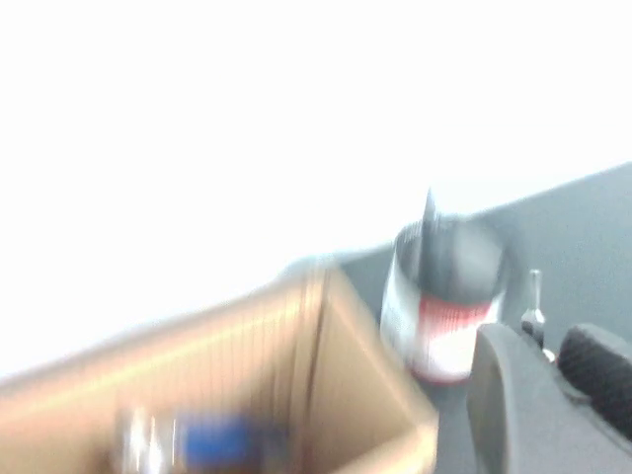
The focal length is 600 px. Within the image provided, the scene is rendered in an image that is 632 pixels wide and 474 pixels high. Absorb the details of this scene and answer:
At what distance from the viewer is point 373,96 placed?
46.1 cm

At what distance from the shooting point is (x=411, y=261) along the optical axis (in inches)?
18.00

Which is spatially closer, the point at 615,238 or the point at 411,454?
the point at 411,454

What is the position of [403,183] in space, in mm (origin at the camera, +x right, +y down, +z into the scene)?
(82, -61, 544)

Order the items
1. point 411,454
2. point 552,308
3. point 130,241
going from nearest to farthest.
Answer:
point 411,454 < point 130,241 < point 552,308

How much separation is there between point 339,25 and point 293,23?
36 mm

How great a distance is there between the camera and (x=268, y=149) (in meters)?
0.440

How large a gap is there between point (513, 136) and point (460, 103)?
0.097 metres

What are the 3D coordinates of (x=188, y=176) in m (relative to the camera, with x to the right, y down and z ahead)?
(-0.087, -0.052, 0.419)

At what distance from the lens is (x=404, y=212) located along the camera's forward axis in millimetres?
574

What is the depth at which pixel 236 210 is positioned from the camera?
0.459 m

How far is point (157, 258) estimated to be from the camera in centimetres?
44.9

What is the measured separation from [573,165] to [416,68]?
29.5 centimetres

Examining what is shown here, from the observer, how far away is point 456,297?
443mm

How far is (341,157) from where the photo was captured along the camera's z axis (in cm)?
48.1

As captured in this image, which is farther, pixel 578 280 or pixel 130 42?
pixel 578 280

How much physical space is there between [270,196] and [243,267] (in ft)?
0.237

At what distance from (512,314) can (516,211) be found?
5.57 inches

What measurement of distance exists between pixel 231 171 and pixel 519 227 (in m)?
0.325

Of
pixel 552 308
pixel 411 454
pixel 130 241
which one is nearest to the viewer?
pixel 411 454

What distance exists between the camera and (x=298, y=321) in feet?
1.294

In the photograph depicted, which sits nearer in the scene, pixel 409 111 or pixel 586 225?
pixel 409 111

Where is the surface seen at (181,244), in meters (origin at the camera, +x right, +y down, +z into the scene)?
(-0.099, -0.005, 0.451)
